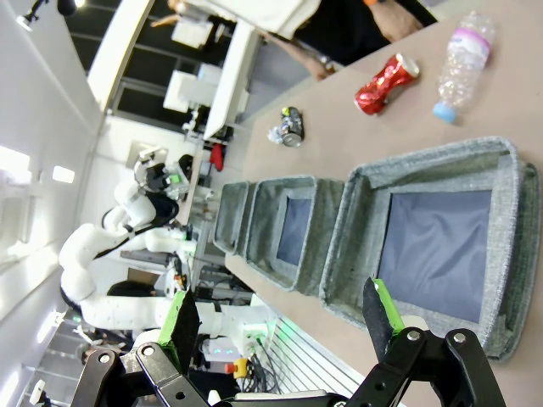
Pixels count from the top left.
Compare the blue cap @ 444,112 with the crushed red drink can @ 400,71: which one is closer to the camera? Of the crushed red drink can @ 400,71 and the blue cap @ 444,112, the one nearer the lens is the blue cap.
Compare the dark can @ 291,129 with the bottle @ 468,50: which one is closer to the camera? Of the bottle @ 468,50 and the dark can @ 291,129, the one nearer the lens is the bottle.
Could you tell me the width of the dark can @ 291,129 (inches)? The width of the dark can @ 291,129 is 2.5 inches.
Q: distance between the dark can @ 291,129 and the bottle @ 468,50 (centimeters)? The distance from the dark can @ 291,129 to the bottle @ 468,50 is 53.3 centimeters.
